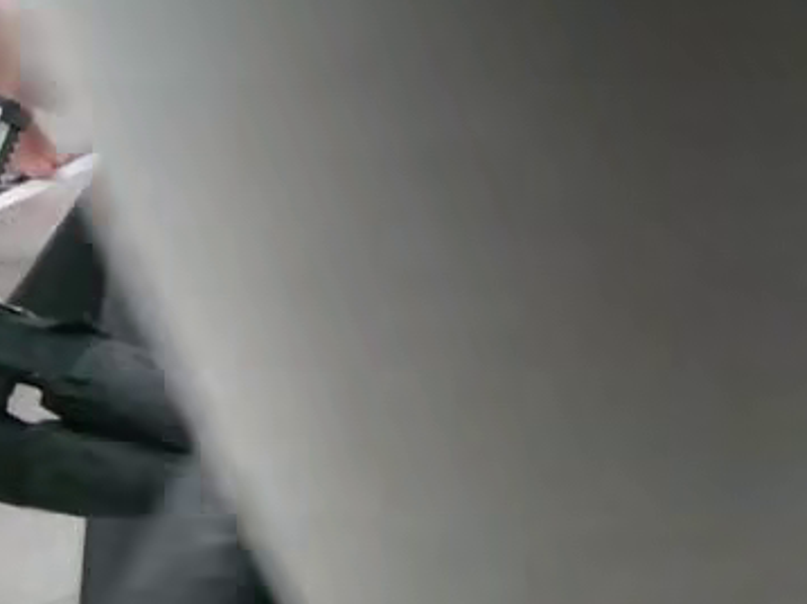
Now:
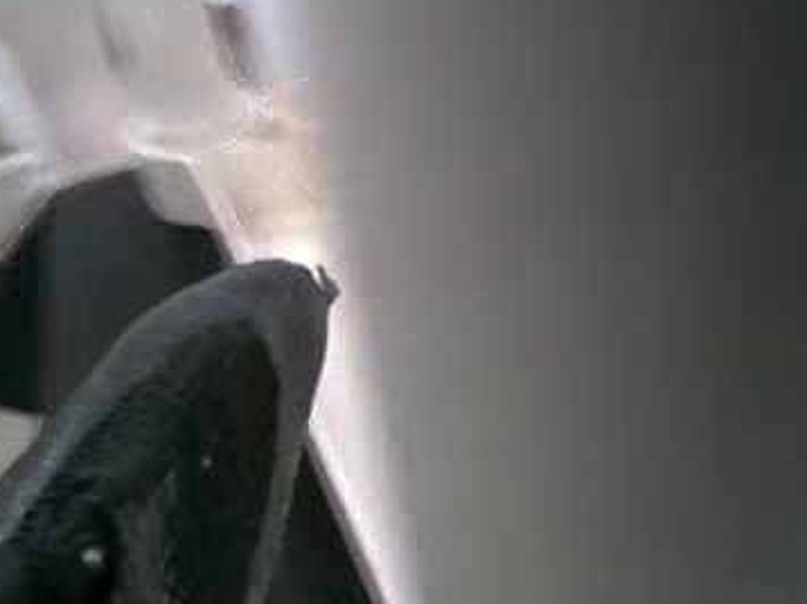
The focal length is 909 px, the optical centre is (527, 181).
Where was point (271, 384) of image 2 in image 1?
on the gripper
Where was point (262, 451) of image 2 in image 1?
on the gripper
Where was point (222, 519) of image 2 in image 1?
on the gripper
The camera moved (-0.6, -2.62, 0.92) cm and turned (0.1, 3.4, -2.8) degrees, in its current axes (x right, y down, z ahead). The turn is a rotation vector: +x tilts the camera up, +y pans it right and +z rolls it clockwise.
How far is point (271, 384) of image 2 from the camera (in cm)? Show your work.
Match in image 1: it moves with the camera, so can't triangulate
Estimated depth ≈ 7.7 cm
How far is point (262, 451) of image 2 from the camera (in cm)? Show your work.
Match in image 1: it moves with the camera, so can't triangulate
Estimated depth ≈ 7.7 cm
